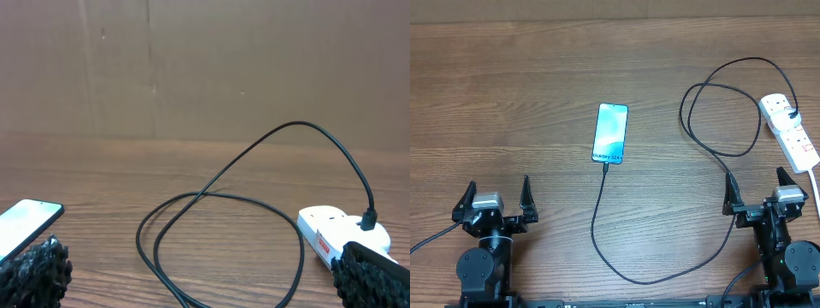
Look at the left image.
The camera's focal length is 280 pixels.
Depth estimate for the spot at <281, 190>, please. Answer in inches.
18.1
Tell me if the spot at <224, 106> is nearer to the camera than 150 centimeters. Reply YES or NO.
YES
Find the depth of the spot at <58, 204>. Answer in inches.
16.0
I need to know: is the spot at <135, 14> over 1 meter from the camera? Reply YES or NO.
NO
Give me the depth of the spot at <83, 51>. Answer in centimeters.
58.9
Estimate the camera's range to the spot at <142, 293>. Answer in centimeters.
28.8
